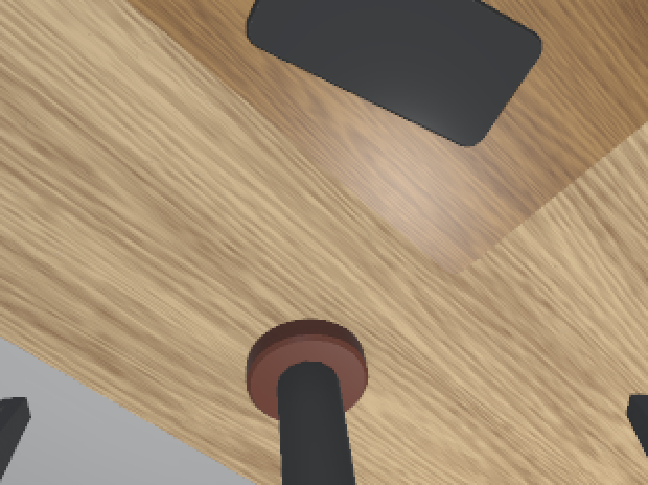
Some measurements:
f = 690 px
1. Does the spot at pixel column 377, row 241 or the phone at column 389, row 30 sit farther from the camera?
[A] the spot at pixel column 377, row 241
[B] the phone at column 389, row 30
[A]
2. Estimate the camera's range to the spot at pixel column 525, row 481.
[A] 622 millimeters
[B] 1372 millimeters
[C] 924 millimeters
[A]
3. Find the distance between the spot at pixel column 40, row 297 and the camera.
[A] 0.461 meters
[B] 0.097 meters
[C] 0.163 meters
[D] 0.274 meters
[A]
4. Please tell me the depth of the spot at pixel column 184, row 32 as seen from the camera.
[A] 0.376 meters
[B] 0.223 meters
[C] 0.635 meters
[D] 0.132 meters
[A]
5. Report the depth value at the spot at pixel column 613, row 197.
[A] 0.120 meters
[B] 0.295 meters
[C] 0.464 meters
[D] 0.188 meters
[C]
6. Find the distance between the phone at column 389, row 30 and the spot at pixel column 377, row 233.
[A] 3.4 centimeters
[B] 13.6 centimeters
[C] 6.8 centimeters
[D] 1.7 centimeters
[B]
